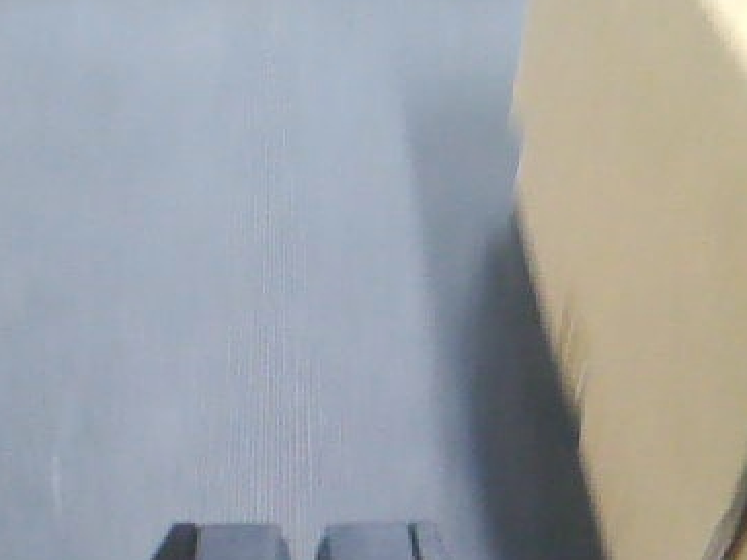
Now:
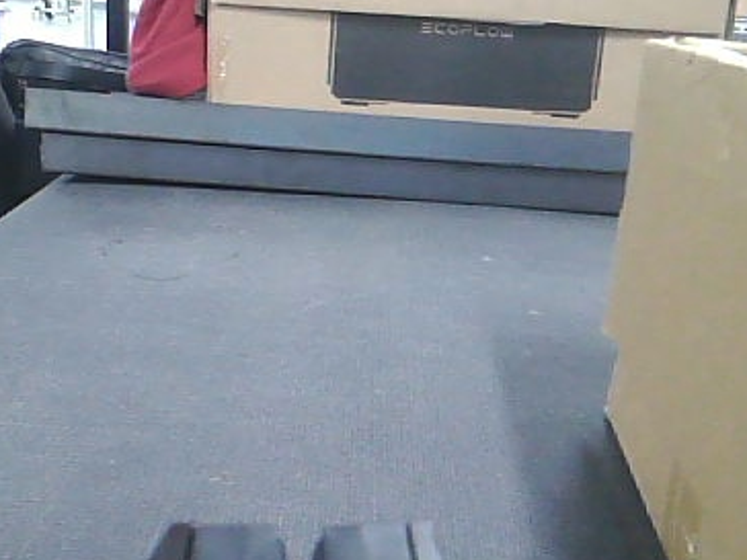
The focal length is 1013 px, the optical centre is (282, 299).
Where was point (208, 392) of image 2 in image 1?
[111, 199]
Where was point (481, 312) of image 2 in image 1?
[393, 58]
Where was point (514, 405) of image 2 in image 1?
[423, 185]
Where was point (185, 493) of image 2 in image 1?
[97, 336]
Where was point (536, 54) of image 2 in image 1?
out of view
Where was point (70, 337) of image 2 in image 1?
out of view
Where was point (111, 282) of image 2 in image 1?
out of view
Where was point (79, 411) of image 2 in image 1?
out of view
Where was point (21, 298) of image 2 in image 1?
out of view
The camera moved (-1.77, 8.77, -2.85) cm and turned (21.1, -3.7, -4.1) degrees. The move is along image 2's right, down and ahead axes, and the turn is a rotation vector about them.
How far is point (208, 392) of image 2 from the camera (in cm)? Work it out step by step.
Match in image 1: (111, 199)
Lens distortion: small
Corrected for the turn = (111, 199) rotated by (-21.1, 3.7, 4.1) degrees = (168, 568)
Disparity in y = 568 - 392 = 176 px
Pixels from centre = 568 - 299 = 269 px
Depth = (focal length * move down - pixels from centre * move ahead) / disparity = (1013 * 8.77 - 269 * (-2.85)) / 176 = (8884.01 - (-766.65)) / 176 = 9650.66 / 176 = 54.8 cm
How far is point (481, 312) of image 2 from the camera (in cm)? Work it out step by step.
Match in image 1: (393, 58)
Lens distortion: small
Corrected for the turn = (393, 58) rotated by (-21.1, 3.7, 4.1) degrees = (461, 447)
Disparity in y = 447 - 312 = 135 px
Pixels from centre = 447 - 299 = 148 px
Depth = (focal length * move down - pixels from centre * move ahead) / disparity = (1013 * 8.77 - 148 * (-2.85)) / 135 = (8884.01 - (-421.8)) / 135 = 9305.81 / 135 = 68.9 cm
